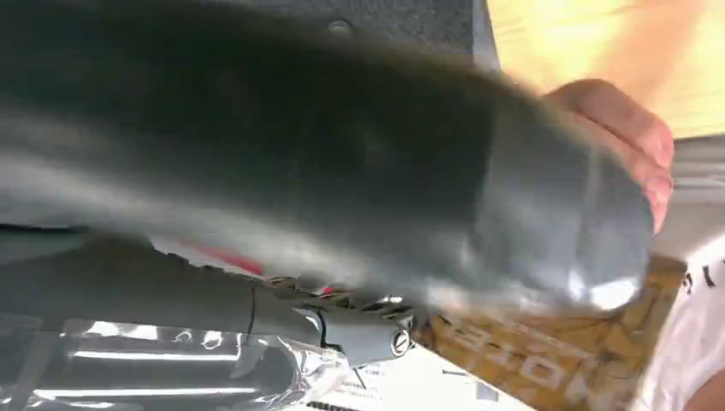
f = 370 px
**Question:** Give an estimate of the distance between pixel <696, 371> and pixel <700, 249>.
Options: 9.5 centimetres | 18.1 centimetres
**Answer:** 18.1 centimetres

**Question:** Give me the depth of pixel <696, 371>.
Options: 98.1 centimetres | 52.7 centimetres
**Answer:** 52.7 centimetres

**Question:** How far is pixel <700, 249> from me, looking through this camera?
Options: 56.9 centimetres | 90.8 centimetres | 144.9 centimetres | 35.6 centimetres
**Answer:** 56.9 centimetres

